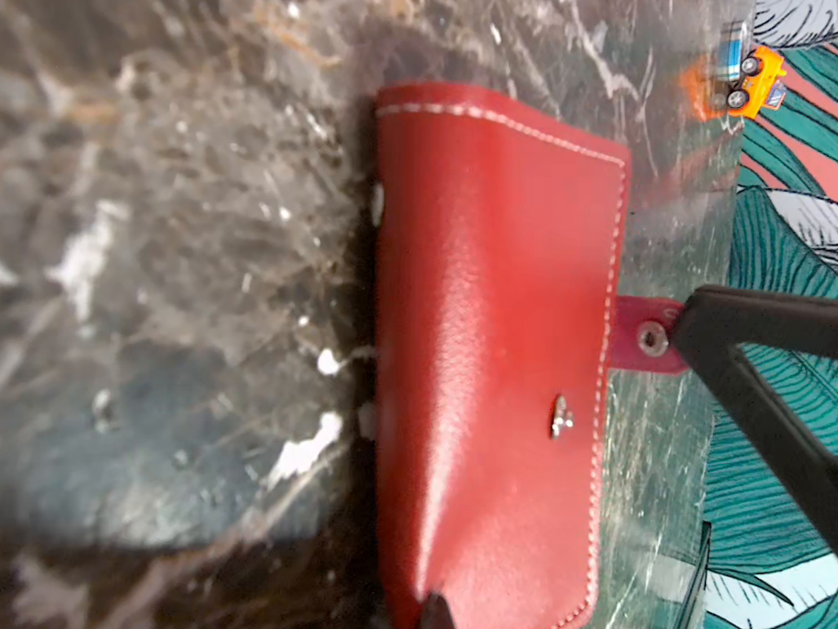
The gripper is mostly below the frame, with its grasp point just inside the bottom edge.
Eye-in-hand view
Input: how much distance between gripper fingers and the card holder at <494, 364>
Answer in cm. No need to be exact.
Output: 4
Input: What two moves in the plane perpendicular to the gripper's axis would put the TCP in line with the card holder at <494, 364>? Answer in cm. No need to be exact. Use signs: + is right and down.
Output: (1, -4)
